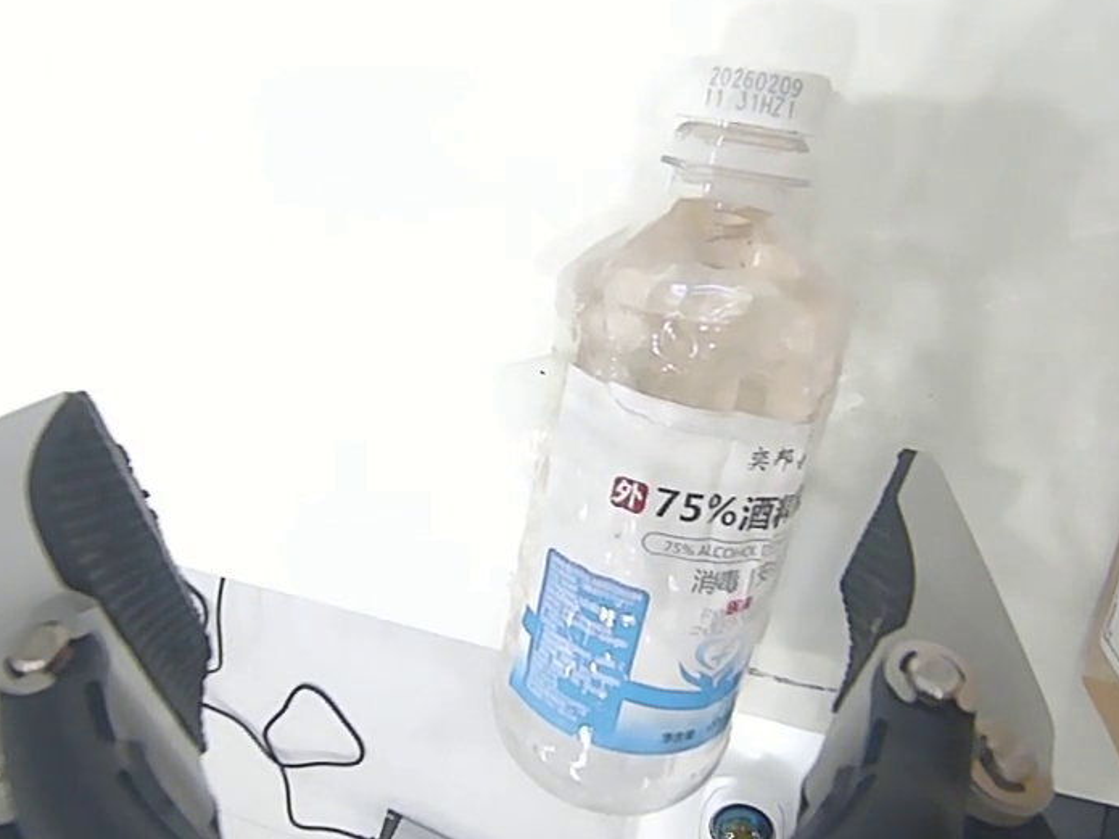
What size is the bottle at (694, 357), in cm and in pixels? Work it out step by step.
True size ≈ 17.2 cm
Edges: (619, 812), (743, 69)
Size in the image = √((743 − 619)² + (812 − 69)²) = 753 px
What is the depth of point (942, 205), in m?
0.179
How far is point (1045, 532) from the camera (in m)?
0.199
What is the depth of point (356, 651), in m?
1.103
